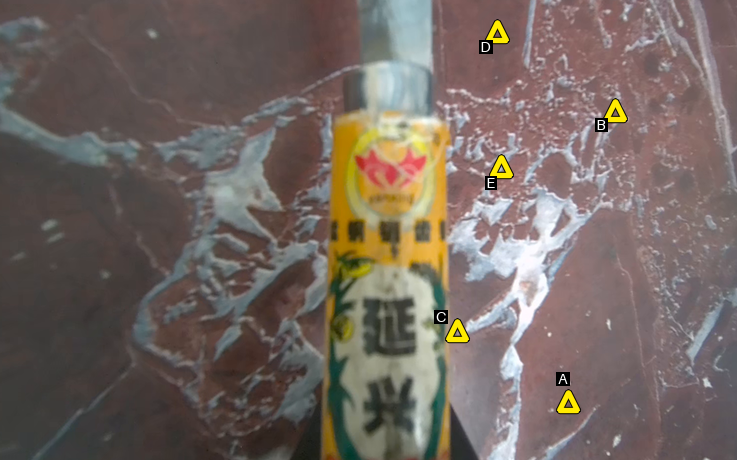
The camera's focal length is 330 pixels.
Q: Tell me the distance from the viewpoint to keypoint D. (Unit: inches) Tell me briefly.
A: Estimated at 4 inches.
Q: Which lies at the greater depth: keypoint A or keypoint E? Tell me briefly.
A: Keypoint A is the more distant one.
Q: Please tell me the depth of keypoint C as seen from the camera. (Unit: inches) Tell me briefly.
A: Maybe 4 inches.
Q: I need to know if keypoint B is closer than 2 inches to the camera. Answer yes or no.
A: No
